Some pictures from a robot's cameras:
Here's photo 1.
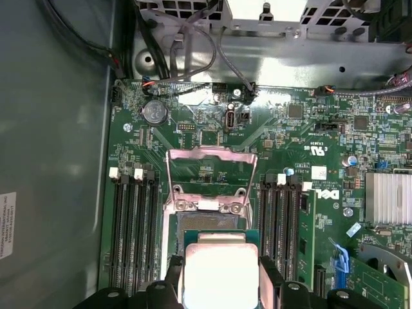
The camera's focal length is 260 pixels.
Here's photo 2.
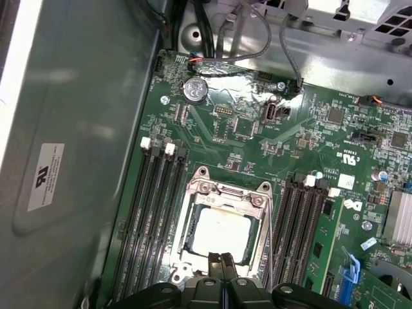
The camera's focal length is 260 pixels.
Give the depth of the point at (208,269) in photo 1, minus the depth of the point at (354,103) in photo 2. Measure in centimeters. -7.9 cm
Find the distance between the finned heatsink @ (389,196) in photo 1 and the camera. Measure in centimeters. 20.3 cm
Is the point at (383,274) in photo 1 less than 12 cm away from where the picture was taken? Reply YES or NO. NO
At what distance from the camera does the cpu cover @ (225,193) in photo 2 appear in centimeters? 21.3 cm
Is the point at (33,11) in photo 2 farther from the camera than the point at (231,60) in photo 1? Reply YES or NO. NO
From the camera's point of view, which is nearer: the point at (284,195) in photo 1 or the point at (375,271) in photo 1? the point at (375,271) in photo 1
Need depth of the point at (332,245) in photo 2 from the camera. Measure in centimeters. 18.4 cm
